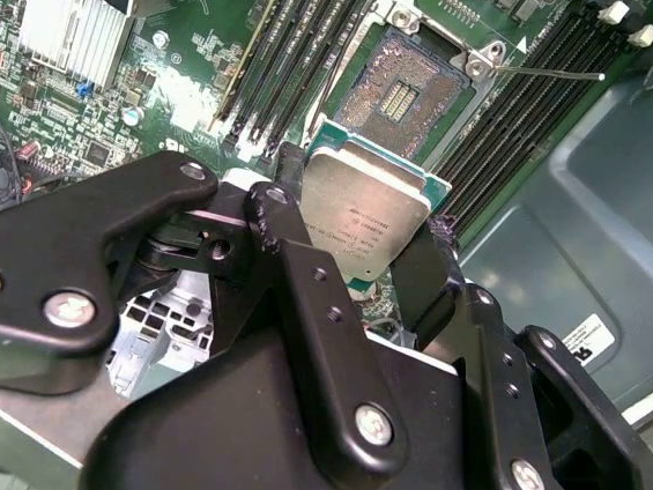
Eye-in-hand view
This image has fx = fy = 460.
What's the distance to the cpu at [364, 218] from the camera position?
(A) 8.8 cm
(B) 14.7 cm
(B)
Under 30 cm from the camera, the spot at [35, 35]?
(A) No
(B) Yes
(B)
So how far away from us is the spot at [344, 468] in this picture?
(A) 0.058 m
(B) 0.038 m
(A)
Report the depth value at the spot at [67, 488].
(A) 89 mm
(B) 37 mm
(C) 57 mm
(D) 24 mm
(C)
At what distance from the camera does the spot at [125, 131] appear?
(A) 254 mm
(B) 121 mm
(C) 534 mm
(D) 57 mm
(A)
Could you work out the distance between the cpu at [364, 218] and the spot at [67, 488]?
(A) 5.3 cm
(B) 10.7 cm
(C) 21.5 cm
(B)
